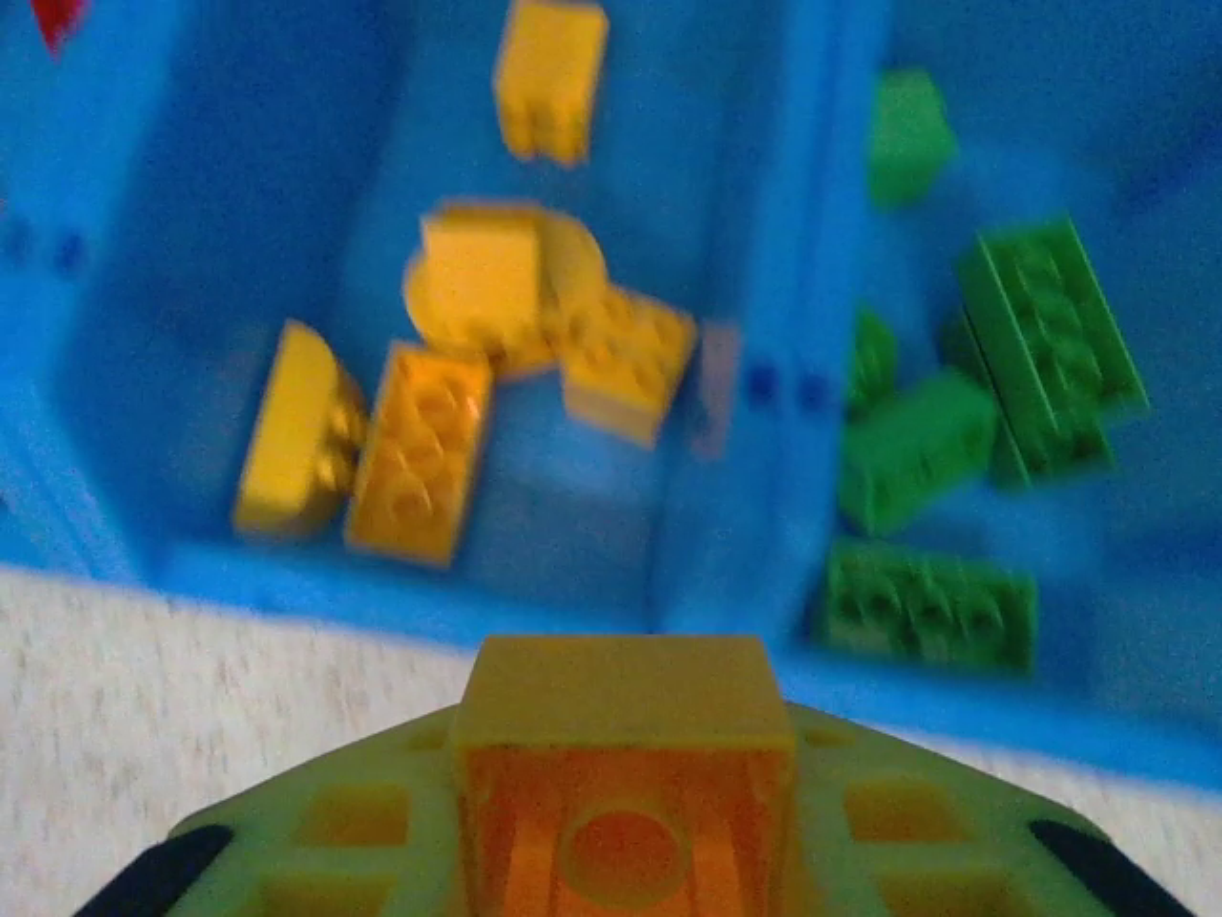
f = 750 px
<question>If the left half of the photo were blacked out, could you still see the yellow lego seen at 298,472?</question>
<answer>no</answer>
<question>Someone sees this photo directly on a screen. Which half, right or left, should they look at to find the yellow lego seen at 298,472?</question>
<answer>left</answer>
